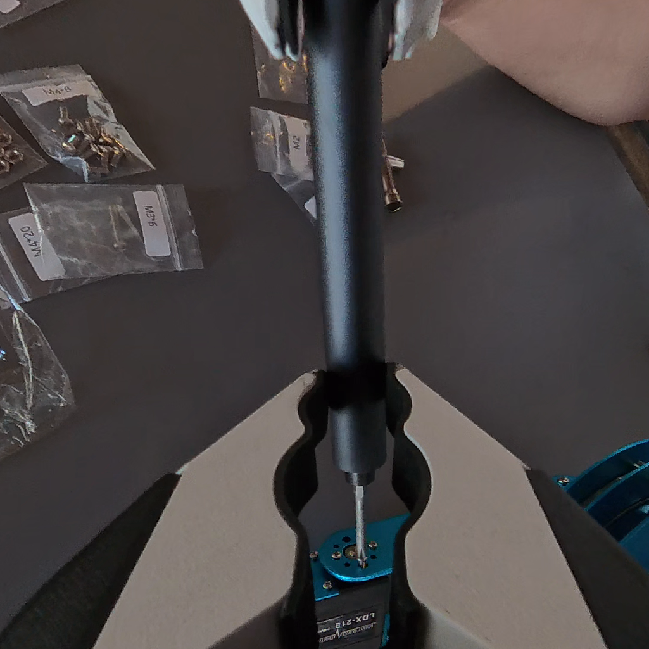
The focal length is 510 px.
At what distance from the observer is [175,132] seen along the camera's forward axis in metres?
0.279

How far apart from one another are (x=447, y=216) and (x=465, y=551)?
261 millimetres

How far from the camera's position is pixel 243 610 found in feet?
0.213

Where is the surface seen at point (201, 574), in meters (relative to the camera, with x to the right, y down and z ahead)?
(-0.018, 0.037, 0.071)

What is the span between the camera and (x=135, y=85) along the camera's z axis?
284mm

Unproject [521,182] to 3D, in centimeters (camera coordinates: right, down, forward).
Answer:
(12.8, -8.6, 34.0)

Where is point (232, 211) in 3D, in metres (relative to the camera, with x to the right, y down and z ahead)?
(-0.043, -0.051, 0.269)

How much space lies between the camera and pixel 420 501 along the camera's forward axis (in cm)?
9.0

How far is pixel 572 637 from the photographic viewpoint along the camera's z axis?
2.26 inches

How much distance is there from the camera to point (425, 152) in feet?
1.065

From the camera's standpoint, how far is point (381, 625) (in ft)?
0.511

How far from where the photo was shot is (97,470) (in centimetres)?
20.0

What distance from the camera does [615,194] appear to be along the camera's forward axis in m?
0.363
